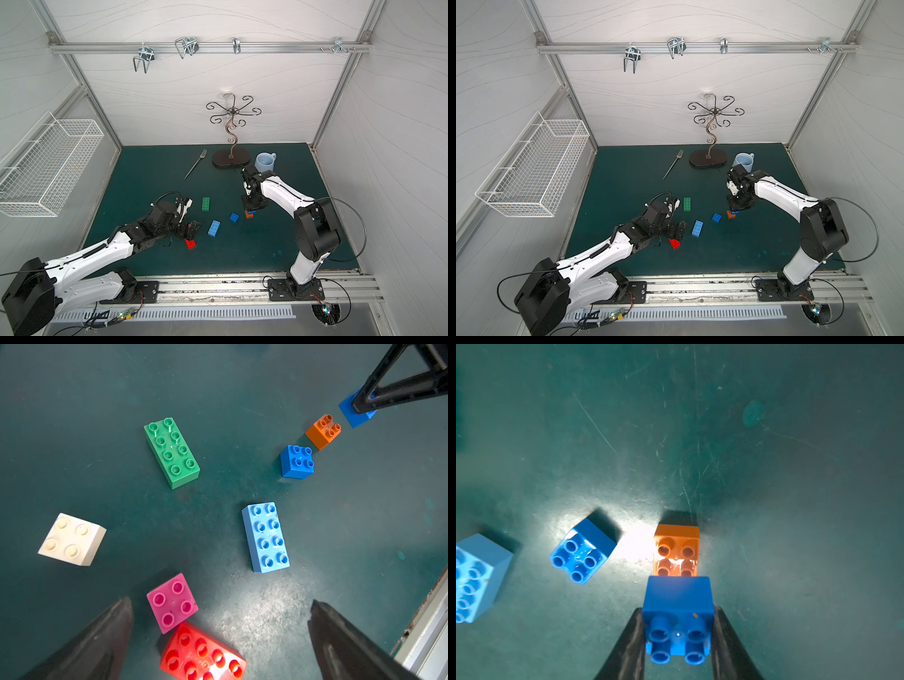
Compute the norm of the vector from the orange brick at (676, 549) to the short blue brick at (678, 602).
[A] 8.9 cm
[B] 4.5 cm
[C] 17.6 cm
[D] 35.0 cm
B
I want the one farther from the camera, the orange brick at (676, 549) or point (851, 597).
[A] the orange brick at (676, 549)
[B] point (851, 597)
B
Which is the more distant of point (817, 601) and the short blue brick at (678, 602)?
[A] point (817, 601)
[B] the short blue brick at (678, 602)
A
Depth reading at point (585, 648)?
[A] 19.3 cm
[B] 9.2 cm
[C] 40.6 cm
A
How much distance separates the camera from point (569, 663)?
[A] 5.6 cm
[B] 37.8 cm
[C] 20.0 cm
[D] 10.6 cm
C
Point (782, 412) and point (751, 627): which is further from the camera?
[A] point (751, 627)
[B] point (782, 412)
A
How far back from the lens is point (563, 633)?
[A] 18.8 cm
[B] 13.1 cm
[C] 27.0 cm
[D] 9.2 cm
A
